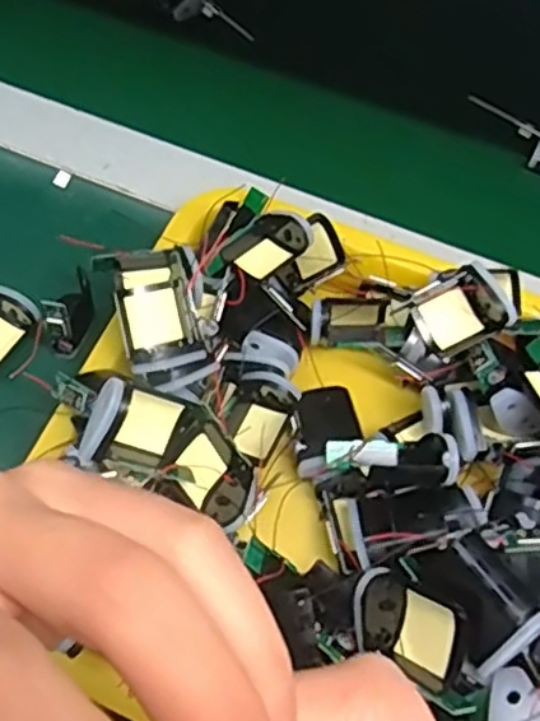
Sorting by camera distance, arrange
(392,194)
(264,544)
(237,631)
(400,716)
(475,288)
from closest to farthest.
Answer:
(237,631)
(400,716)
(264,544)
(475,288)
(392,194)

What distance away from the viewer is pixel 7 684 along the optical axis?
10.3 cm

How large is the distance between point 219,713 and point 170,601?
1.7 centimetres

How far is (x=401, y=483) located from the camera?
36.6cm

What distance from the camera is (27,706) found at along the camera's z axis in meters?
0.10

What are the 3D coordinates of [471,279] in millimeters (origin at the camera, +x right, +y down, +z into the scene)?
(100, -41, 381)

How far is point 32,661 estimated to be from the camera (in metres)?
0.10

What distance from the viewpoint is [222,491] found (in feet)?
1.18

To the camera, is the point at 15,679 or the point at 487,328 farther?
the point at 487,328

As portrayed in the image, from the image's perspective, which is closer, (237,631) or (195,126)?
(237,631)

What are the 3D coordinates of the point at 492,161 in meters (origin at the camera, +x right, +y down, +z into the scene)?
(0.152, -0.138, 0.516)

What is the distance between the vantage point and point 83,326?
0.40 meters

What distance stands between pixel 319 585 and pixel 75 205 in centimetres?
26.6

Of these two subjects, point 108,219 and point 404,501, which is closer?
point 404,501

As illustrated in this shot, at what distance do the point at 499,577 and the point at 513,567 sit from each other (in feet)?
0.04

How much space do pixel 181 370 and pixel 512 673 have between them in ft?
0.60

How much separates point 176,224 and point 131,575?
314 mm

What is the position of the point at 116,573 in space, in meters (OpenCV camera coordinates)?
(-0.024, 0.032, 0.121)

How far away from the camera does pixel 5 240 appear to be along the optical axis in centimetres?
44.4

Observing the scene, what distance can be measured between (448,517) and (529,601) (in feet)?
0.20

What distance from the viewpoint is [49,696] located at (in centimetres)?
10.4

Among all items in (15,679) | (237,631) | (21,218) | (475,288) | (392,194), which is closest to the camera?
(15,679)

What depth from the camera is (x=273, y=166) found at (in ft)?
1.88
